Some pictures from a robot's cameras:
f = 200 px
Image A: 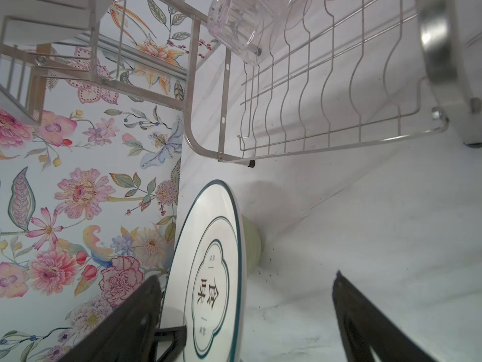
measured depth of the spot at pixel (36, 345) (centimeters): 60.0
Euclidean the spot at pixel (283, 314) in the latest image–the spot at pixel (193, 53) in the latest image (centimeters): 42.7
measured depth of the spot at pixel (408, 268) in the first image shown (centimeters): 20.5
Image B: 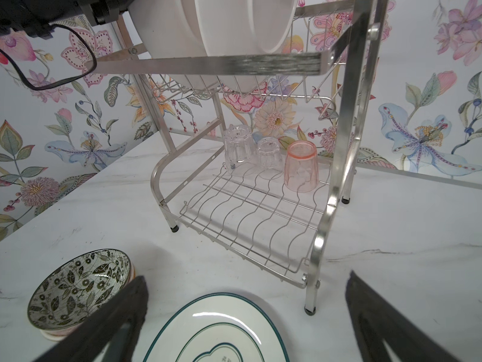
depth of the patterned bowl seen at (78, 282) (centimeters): 33.5
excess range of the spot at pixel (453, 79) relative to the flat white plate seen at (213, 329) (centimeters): 5.7
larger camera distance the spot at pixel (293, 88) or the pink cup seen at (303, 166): spot at pixel (293, 88)
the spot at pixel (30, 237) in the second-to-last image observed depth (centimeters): 58.8
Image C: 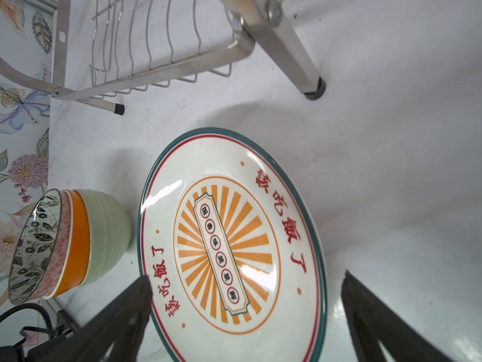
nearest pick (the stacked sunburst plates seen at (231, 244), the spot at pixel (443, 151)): spot at pixel (443, 151)
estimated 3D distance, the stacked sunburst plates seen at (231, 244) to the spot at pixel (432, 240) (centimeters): 13.1
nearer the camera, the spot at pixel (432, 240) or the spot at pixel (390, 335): spot at pixel (390, 335)
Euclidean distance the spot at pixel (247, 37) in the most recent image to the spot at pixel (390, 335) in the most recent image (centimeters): 11.8
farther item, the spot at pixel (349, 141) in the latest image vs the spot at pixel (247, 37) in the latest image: spot at pixel (349, 141) in the latest image
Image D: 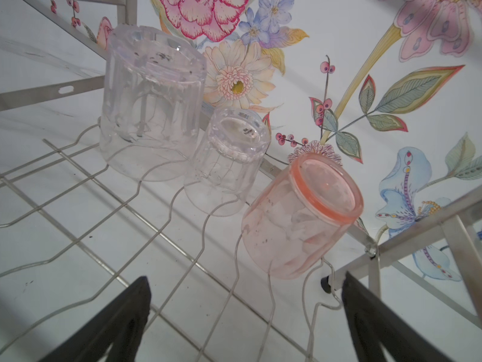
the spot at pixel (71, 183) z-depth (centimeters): 20.6
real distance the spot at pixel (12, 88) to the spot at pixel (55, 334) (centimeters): 27.0
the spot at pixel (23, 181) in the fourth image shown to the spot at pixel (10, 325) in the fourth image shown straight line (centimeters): 11.3
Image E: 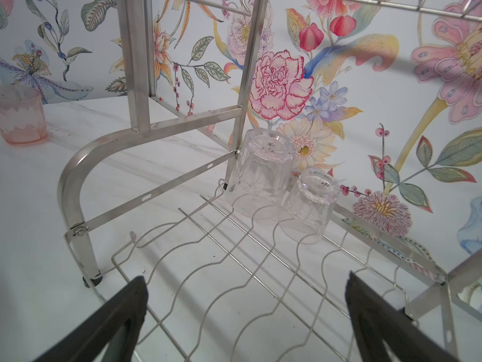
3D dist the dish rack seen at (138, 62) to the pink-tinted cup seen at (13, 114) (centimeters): 33.3
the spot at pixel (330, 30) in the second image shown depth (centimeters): 42.2
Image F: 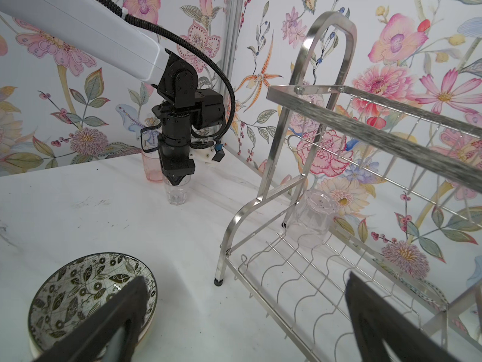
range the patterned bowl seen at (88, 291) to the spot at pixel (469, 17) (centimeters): 71.2
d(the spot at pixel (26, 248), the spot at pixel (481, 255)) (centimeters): 84.5
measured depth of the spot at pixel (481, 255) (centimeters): 39.8
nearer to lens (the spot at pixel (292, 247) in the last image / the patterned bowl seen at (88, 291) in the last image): patterned bowl seen at (88, 291) in the last image
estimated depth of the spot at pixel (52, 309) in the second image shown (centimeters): 29.6
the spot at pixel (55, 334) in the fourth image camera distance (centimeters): 14.4
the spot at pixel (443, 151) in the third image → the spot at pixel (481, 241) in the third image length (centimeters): 4.6
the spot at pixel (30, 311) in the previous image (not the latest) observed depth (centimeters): 20.2
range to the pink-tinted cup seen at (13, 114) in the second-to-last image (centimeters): 32.3
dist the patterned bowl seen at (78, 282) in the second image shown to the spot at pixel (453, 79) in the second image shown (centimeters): 74.9
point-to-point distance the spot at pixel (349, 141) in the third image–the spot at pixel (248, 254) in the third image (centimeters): 10.8
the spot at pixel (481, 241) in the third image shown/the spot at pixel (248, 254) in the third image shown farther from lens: spot at pixel (248, 254) in the third image shown
